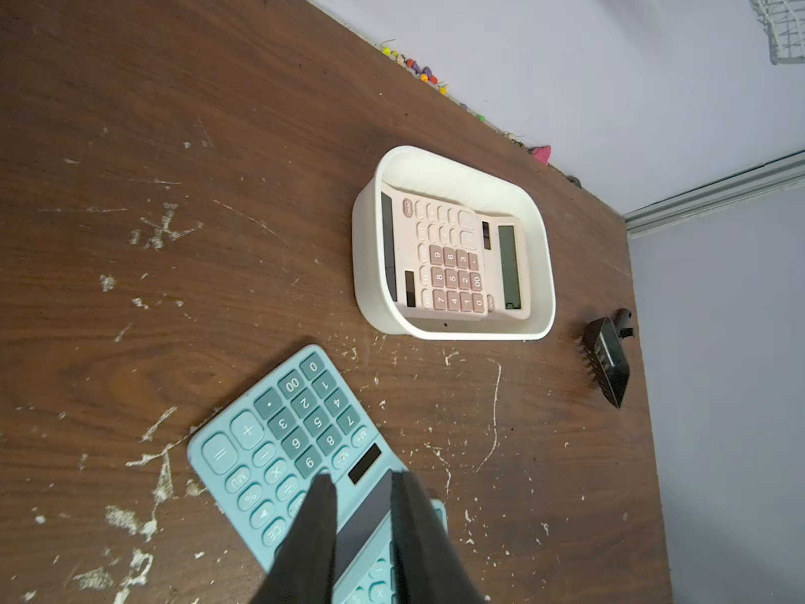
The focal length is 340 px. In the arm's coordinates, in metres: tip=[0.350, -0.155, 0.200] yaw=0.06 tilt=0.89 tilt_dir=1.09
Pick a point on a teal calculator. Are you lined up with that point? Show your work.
Teal calculator: at (297, 429)
Spot straight below the gripper: (359, 489)
Error right in the image ≈ 0.048 m (measured in the arm's xy plane; from this camera angle, the point appears left of the landing spot)
Error up in the image ≈ 0.002 m
Image right, in the arm's axes = (cos(yaw), sin(yaw)) = (cos(0.06), sin(0.06)) = (0.998, 0.060)
Image up, in the arm's axes = (-sin(yaw), cos(yaw)) = (-0.060, 0.998)
Move = error right · image right + error up · image up = 0.048 · (0.998, 0.060) + 0.002 · (-0.060, 0.998) = (0.048, 0.005) m
Target = tip + move = (0.350, -0.155) + (0.048, 0.005) = (0.398, -0.150) m
Distance to move = √(0.048² + 0.005²) = 0.048 m
Lined up (within 0.02 m)? 0.048 ≥ 0.02, so no
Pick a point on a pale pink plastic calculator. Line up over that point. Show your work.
Pale pink plastic calculator: at (454, 252)
Spot straight below the gripper: (359, 489)
Error right in the image ≈ 0.204 m
Error up in the image ≈ 0.159 m
Image right, in the arm's axes = (cos(yaw), sin(yaw)) = (cos(0.06), sin(0.06)) = (0.998, 0.060)
Image up, in the arm's axes = (-sin(yaw), cos(yaw)) = (-0.060, 0.998)
Move = error right · image right + error up · image up = 0.204 · (0.998, 0.060) + 0.159 · (-0.060, 0.998) = (0.194, 0.171) m
Target = tip + move = (0.350, -0.155) + (0.194, 0.171) = (0.544, 0.016) m
Distance to move = √(0.194² + 0.171²) = 0.259 m
Lined up before moving (within 0.02 m)? 0.259 ≥ 0.02, so no
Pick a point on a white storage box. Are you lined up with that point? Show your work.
White storage box: at (414, 170)
Spot straight below the gripper: (359, 489)
Error right in the image ≈ 0.144 m
Error up in the image ≈ 0.223 m
Image right, in the arm's axes = (cos(yaw), sin(yaw)) = (cos(0.06), sin(0.06)) = (0.998, 0.060)
Image up, in the arm's axes = (-sin(yaw), cos(yaw)) = (-0.060, 0.998)
Move = error right · image right + error up · image up = 0.144 · (0.998, 0.060) + 0.223 · (-0.060, 0.998) = (0.130, 0.231) m
Target = tip + move = (0.350, -0.155) + (0.130, 0.231) = (0.480, 0.076) m
Distance to move = √(0.130² + 0.231²) = 0.265 m
Lined up (within 0.02 m)? 0.265 ≥ 0.02, so no
